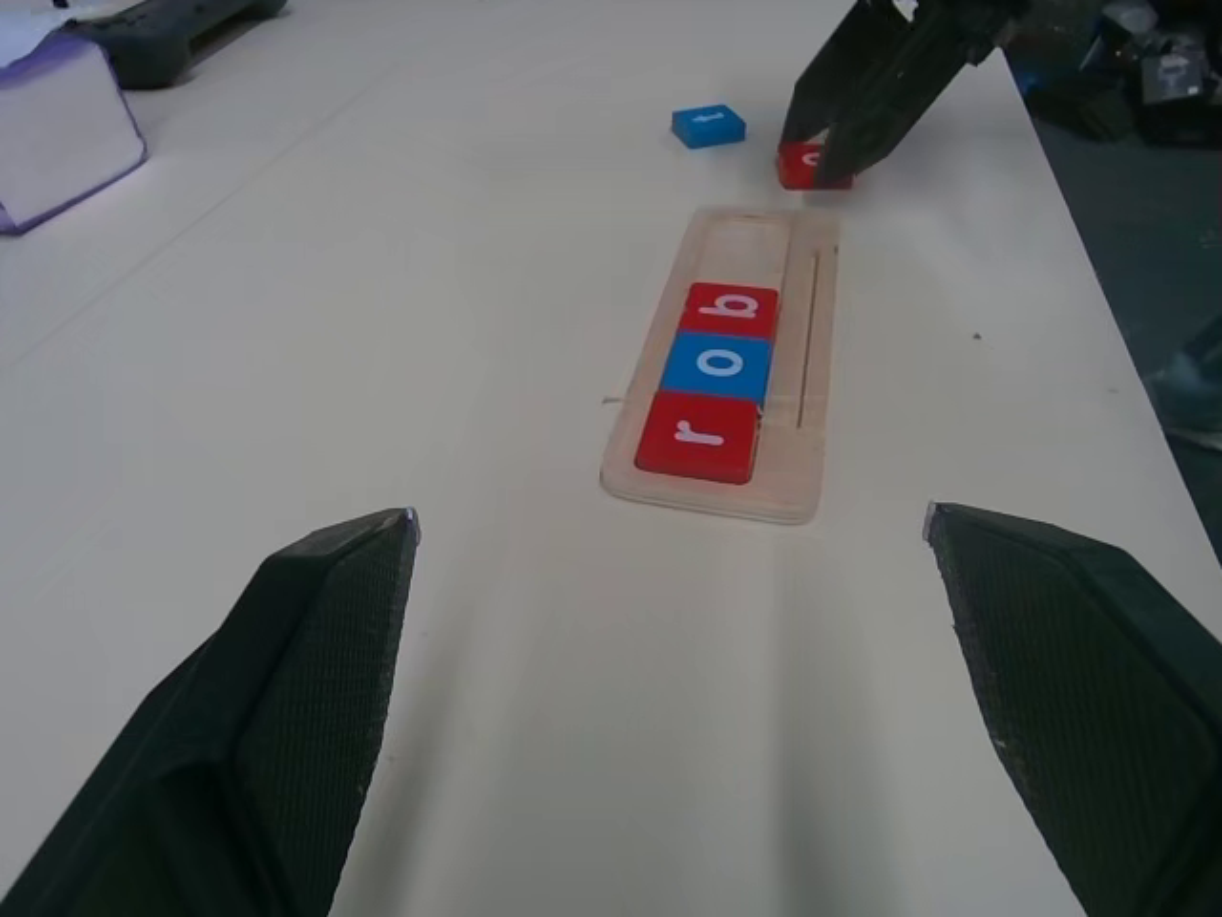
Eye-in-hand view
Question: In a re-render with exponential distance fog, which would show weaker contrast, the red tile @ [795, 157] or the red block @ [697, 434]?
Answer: the red tile

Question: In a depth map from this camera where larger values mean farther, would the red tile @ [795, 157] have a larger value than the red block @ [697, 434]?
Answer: yes

